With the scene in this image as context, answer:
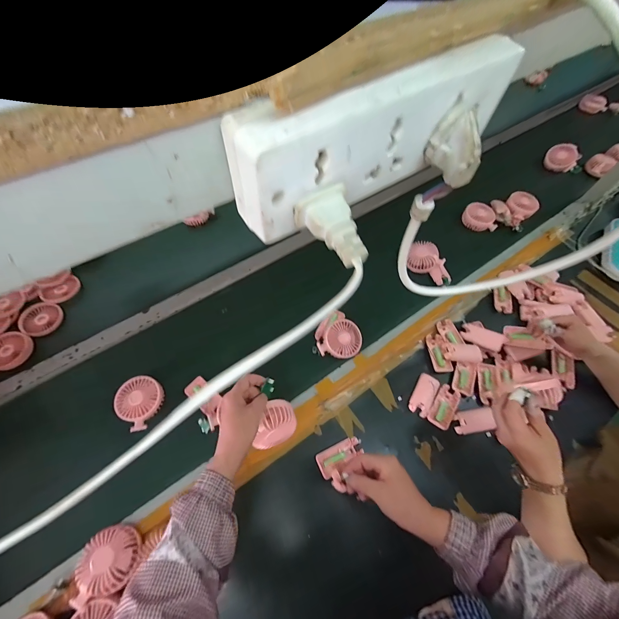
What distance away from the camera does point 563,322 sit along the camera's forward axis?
64.0cm

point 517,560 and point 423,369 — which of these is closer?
point 517,560

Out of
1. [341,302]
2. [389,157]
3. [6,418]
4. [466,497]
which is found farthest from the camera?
[6,418]

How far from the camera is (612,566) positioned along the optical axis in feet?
1.31

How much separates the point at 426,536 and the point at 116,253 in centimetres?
98.2

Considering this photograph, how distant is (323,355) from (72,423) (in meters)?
0.72

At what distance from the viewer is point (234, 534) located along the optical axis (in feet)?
1.10

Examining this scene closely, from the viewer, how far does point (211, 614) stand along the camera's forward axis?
291 mm

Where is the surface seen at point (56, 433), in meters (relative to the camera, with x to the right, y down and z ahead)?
(-0.659, 0.323, 0.747)

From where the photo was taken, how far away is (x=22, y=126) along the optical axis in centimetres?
8.0

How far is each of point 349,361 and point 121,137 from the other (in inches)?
25.06

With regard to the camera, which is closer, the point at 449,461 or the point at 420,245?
the point at 449,461

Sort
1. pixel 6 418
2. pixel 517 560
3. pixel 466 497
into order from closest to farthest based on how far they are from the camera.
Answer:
pixel 517 560 < pixel 466 497 < pixel 6 418

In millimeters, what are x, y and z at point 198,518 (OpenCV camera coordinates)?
(-127, 238, 325)

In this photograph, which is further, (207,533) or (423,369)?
(423,369)

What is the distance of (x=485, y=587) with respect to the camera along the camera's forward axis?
0.32 m

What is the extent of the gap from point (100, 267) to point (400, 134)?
963 millimetres

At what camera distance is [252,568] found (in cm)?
64.3

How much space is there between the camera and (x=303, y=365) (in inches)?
26.90

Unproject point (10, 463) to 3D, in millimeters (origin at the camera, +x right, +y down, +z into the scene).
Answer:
(-671, 345, 643)

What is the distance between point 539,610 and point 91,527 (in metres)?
0.83

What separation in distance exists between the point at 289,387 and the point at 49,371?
561mm

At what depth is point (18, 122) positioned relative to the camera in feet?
0.26
